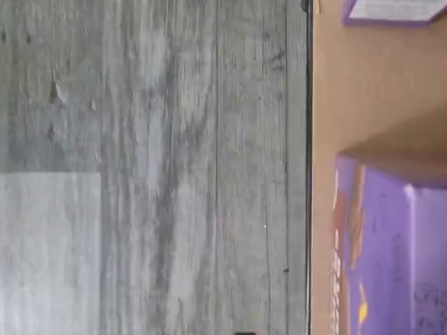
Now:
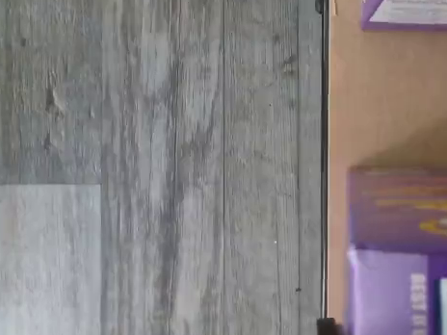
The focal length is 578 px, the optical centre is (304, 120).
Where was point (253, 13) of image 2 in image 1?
[244, 12]
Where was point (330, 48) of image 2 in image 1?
[314, 43]
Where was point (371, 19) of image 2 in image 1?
[350, 16]
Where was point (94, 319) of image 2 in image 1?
[94, 298]
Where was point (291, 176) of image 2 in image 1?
[279, 164]
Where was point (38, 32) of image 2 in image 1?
[42, 29]
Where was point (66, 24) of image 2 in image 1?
[69, 22]
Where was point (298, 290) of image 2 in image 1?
[286, 270]
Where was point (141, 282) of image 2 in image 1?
[138, 263]
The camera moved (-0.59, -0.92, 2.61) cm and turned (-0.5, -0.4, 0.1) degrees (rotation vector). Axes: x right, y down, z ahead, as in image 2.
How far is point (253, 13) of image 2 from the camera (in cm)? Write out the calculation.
Same point in image 1: (244, 12)
Lens distortion: small
With the camera's turn undone = (244, 12) rotated by (0.5, 0.4, -0.1) degrees = (248, 7)
Disparity in y = 7 - 13 = -6 px, too small to triangulate
Estimated depth ≈ 36.8 cm
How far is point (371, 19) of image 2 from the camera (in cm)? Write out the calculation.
Same point in image 1: (350, 16)
Lens distortion: small
With the camera's turn undone = (350, 16) rotated by (0.5, 0.4, -0.1) degrees = (354, 11)
Disparity in x = 354 - 371 = -17 px
Pixels from centre = 354 - 304 = 50 px
Depth = (focal length * move right - pixels from centre * move ahead) / disparity = (578 * (-0.59) - 50 * 2.61) / (-17) = (-341.02 - 130.5) / (-17) = -471.52 / (-17) = 27.7 cm
